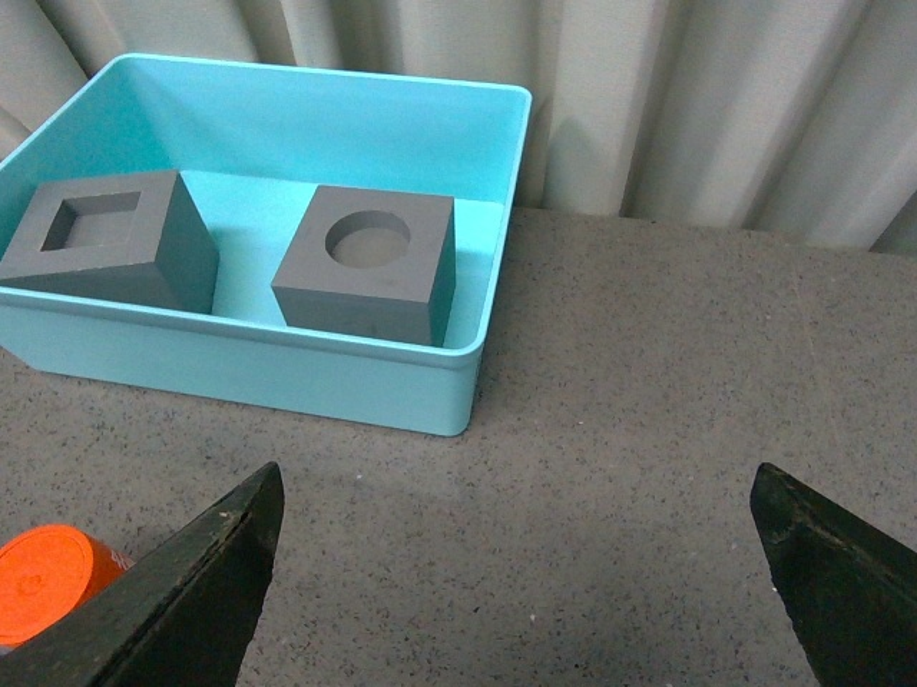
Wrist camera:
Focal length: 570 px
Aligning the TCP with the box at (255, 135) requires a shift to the left.
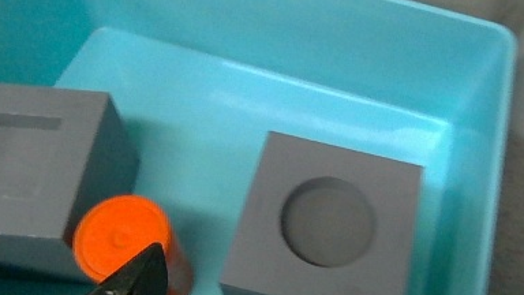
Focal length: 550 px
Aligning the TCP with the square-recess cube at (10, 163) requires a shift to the left.
